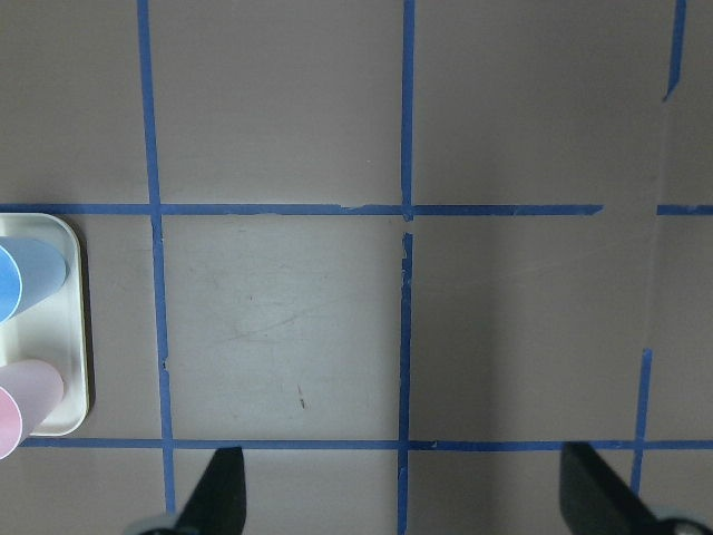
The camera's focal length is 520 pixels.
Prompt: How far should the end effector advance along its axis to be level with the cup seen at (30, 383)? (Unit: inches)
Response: 11.6

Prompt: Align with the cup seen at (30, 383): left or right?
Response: left

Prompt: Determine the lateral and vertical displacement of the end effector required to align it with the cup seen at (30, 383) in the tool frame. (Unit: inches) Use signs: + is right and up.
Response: (-12.3, -3.1)

